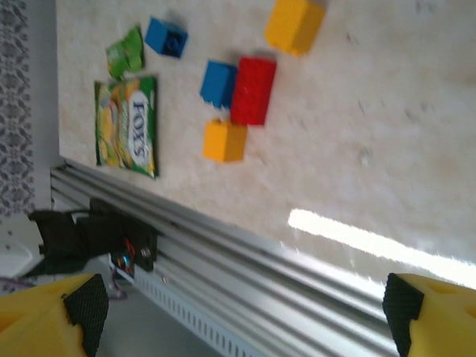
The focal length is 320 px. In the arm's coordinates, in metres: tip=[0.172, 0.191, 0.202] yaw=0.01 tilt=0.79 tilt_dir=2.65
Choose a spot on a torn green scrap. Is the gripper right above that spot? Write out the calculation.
Torn green scrap: at (125, 51)
Going straight down, the gripper lands at: (415, 196)
Offset right in the image ≈ -0.375 m
Offset up in the image ≈ 0.168 m
Image right, in the arm's axes = (cos(yaw), sin(yaw)) = (cos(0.01), sin(0.01)) = (1.000, 0.010)
Image up, in the arm's axes = (-sin(yaw), cos(yaw)) = (-0.010, 1.000)
Move = offset right × image right + offset up × image up = -0.375 × (1.000, 0.010) + 0.168 × (-0.010, 1.000) = (-0.377, 0.164) m
Target = tip + move = (0.172, 0.191) + (-0.377, 0.164) = (-0.205, 0.355) m
Distance to move = √((-0.377)² + 0.164²) = 0.411 m
Lined up (within 0.02 m)? 0.411 ≥ 0.02, so no
